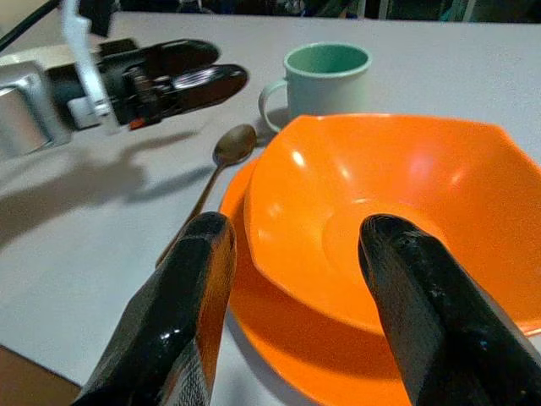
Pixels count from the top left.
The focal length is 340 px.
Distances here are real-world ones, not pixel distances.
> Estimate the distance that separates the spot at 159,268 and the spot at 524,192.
8.8 in
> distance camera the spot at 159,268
2.8 in
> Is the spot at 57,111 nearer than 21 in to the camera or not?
Yes
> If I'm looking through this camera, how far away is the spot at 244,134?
13.7 in
